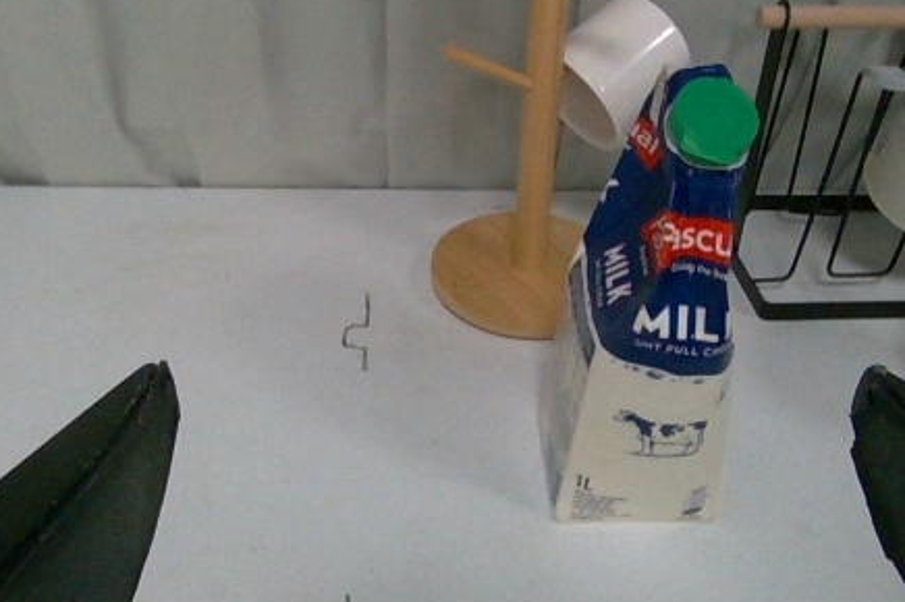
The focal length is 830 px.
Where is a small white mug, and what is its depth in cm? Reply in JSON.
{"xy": [619, 50], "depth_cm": 45.9}
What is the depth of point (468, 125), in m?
0.591
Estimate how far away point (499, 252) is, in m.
0.541
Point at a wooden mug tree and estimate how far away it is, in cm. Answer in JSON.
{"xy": [499, 266], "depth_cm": 52.8}
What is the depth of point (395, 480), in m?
0.403
